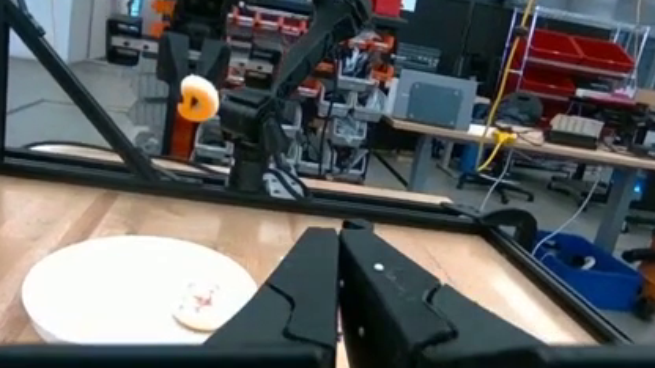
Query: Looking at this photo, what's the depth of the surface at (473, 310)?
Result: Roughly 6.8 centimetres from the viewpoint.
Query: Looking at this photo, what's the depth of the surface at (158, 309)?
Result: Roughly 42.4 centimetres from the viewpoint.
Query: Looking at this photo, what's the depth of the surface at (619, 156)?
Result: Roughly 257.7 centimetres from the viewpoint.
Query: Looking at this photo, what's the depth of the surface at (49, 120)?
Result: Roughly 313.3 centimetres from the viewpoint.
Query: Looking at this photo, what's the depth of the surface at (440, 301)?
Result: Roughly 7.0 centimetres from the viewpoint.
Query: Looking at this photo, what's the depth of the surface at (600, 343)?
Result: Roughly 54.6 centimetres from the viewpoint.
